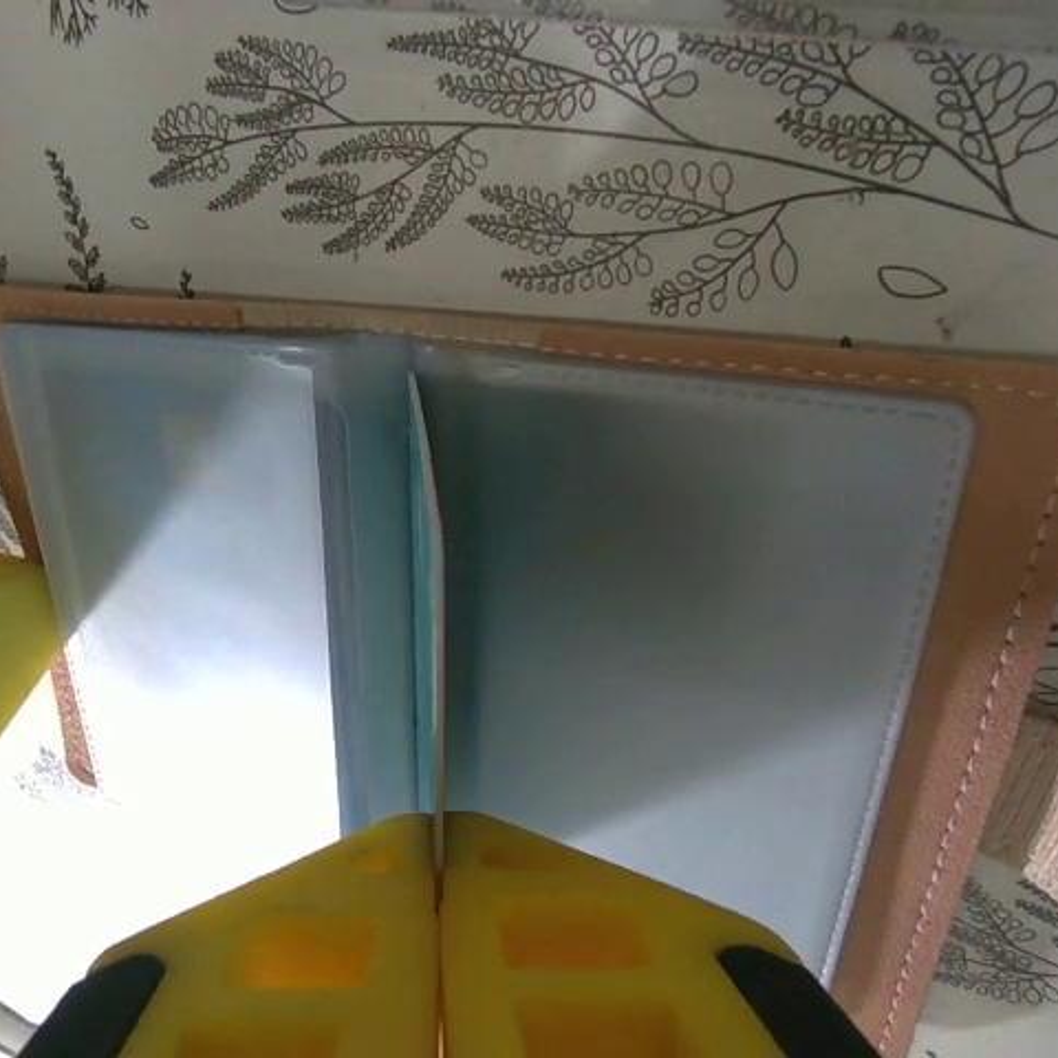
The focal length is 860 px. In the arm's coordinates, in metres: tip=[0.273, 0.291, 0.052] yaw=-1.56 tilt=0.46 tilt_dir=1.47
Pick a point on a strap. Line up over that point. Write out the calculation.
Strap: at (1054, 827)
Spot straight below the gripper: (546, 688)
Error right in the picture ≈ 0.064 m
Error up in the picture ≈ -0.005 m
Picture right, in the arm's axes = (cos(yaw), sin(yaw)) = (cos(-1.56), sin(-1.56)) = (0.011, -1.000)
Picture up, in the arm's axes = (-sin(yaw), cos(yaw)) = (1.000, 0.011)
Move = error right × picture right + error up × picture up = 0.064 × (0.011, -1.000) + (-0.005) × (1.000, 0.011) = (-0.004, -0.064) m
New position = tip + move = (0.273, 0.291) + (-0.004, -0.064) = (0.269, 0.227) m
Distance to move = √((-0.004)² + (-0.064)²) = 0.064 m
Lined up before the move (within 0.02 m)? 0.064 ≥ 0.02, so no
